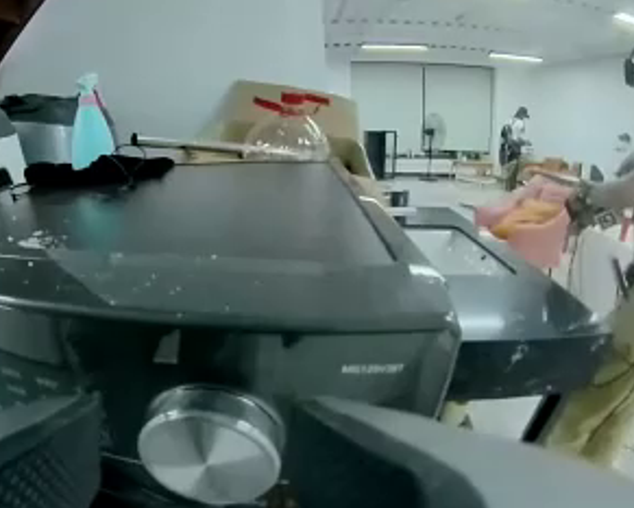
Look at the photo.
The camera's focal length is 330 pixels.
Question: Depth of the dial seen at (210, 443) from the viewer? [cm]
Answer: 12.3

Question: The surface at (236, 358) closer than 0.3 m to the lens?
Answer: Yep

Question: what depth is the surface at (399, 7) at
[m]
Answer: 4.276

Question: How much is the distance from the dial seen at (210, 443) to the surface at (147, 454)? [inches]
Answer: 1.3

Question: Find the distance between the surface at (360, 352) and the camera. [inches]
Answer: 5.4

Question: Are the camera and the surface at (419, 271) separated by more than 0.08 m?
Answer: Yep

